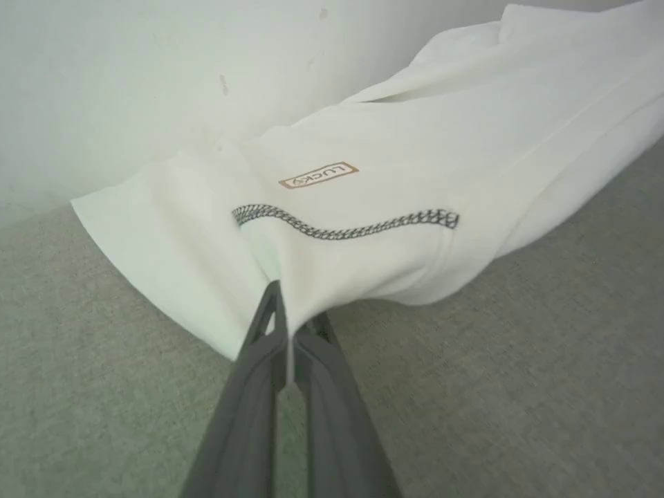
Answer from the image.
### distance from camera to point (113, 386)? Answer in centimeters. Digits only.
13.5

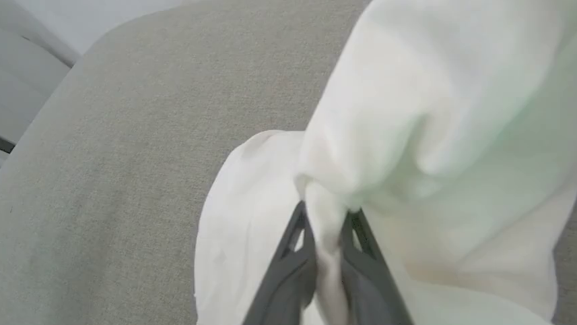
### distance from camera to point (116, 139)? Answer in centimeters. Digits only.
36.7

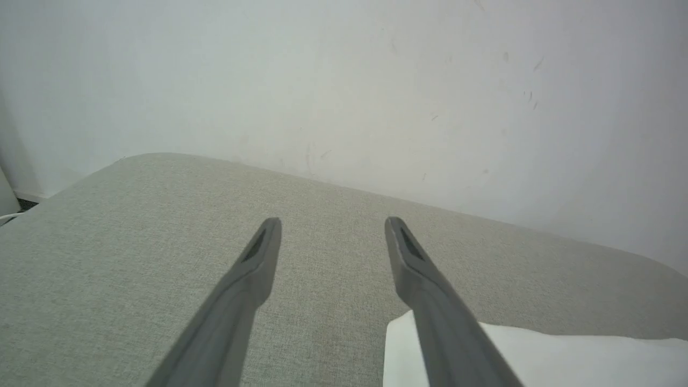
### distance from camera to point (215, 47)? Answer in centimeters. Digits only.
49.5

